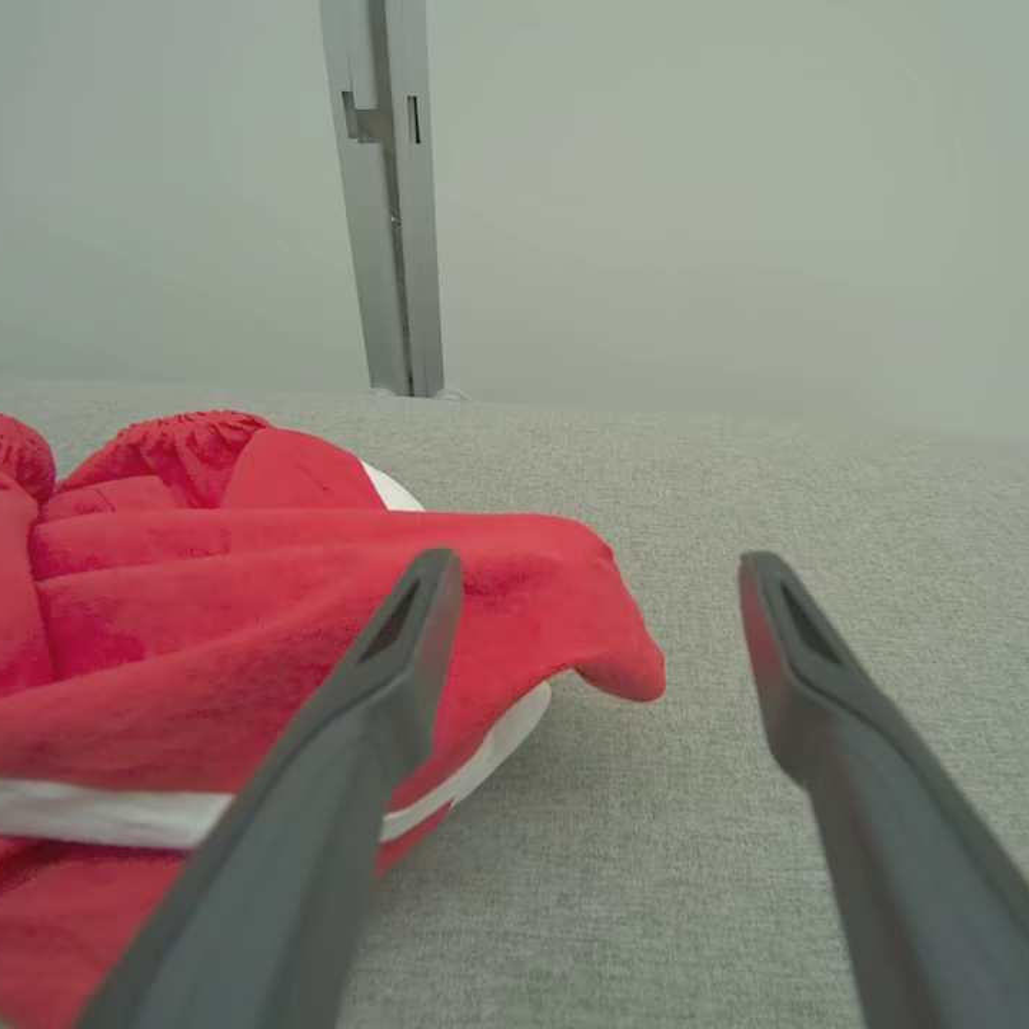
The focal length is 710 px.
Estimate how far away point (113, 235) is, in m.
0.643
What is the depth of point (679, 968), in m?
0.164
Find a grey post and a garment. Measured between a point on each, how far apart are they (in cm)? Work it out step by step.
Grey post: pixel (375, 206), depth ≈ 63.0 cm
Garment: pixel (159, 613), depth ≈ 15.9 cm
Gap in the image plane ≈ 30.9 cm
Depth gap = 63.0 - 15.9 = 47.1 cm
Total distance = √(gap in the image plane² + depth gap²) = √(30.9² + 47.1²) = 56.3 cm
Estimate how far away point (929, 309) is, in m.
0.671
